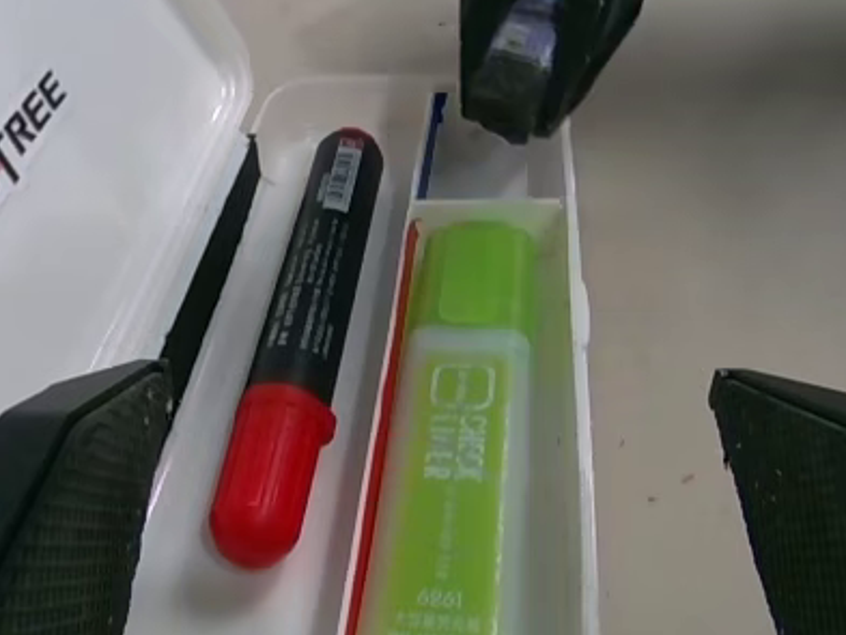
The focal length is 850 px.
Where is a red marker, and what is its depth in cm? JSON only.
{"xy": [300, 347], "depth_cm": 17.4}
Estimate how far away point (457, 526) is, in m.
0.14
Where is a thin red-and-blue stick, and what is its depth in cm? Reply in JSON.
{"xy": [379, 463], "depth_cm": 16.0}
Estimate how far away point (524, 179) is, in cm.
22.6
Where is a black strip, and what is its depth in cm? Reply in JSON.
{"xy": [209, 267], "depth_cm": 20.7}
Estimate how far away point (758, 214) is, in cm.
21.7
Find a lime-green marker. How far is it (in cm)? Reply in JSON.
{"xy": [466, 463], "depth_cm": 15.0}
